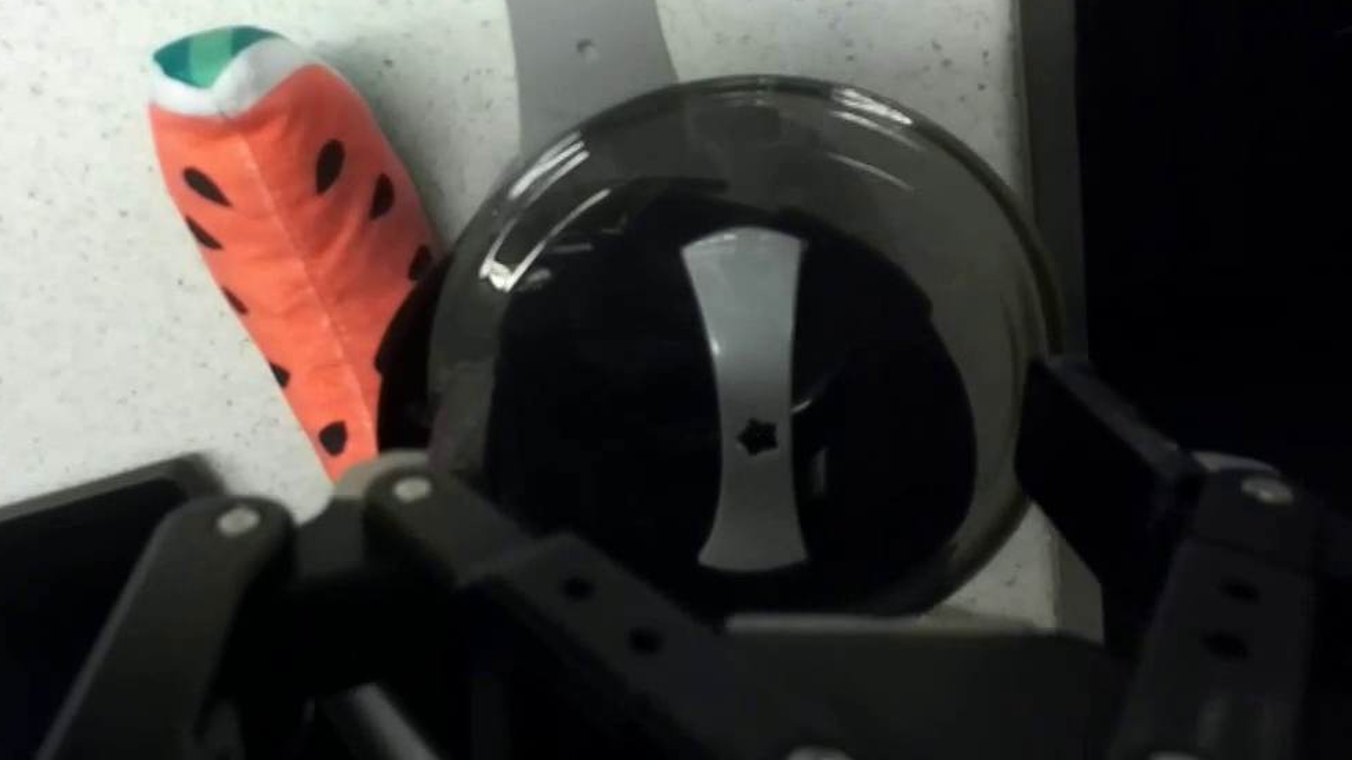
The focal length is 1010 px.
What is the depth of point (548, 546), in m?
0.098
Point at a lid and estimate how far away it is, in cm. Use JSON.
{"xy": [750, 358], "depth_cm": 16.0}
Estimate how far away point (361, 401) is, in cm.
22.3
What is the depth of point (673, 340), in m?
0.160
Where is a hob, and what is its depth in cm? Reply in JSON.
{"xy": [1236, 166], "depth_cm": 22.5}
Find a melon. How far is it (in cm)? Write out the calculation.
Pixel: (290, 243)
Opposite edges: (214, 281), (407, 174)
Span in pixels = sqrt((407 - 214)^2 + (281 - 174)^2) = 221 px
Physical span ≈ 4.8 cm
Depth = focal length * physical span / span in pixels = 1010 * 4.8 / 221 = 21.9 cm
